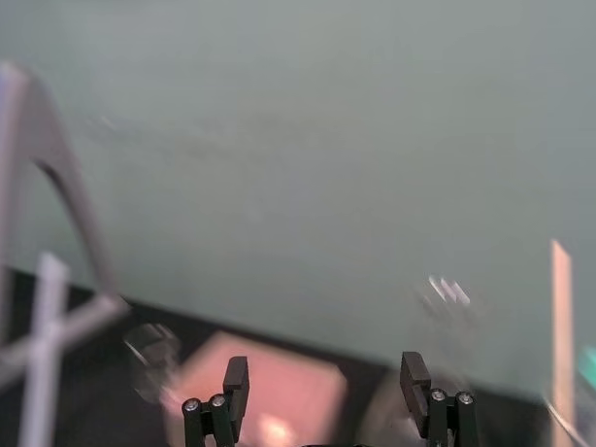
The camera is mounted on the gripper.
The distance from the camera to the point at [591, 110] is 50.0 cm.
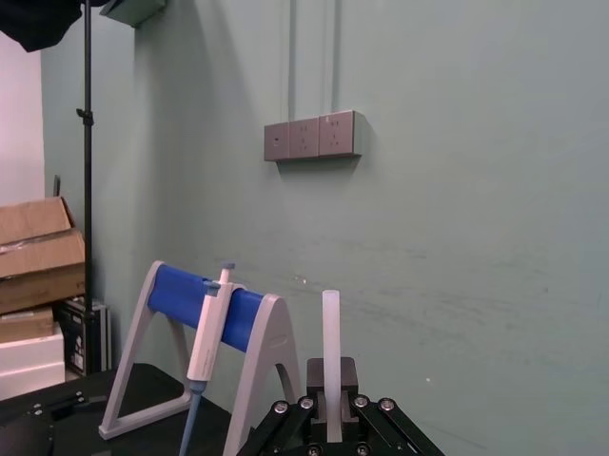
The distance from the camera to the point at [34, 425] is 39.4 cm.
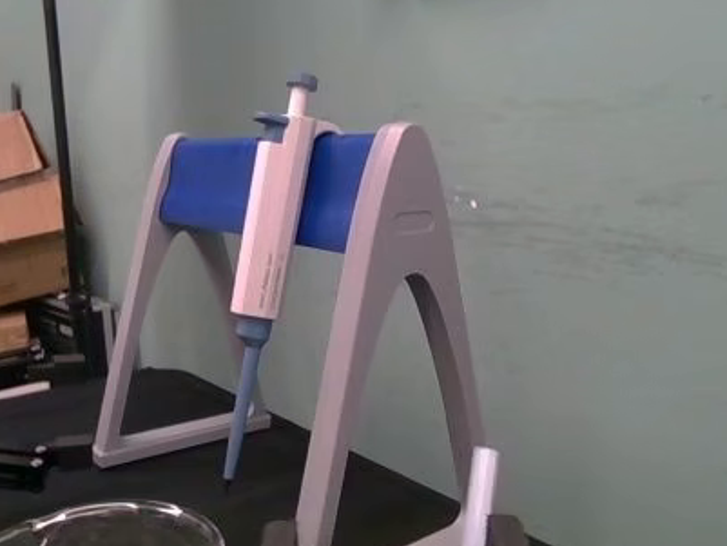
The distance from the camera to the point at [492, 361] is 84.4 cm.
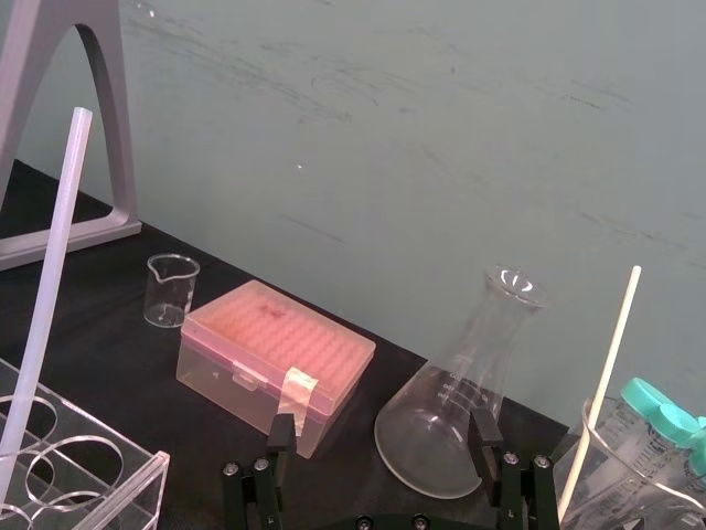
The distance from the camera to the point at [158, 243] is 46.4 cm.
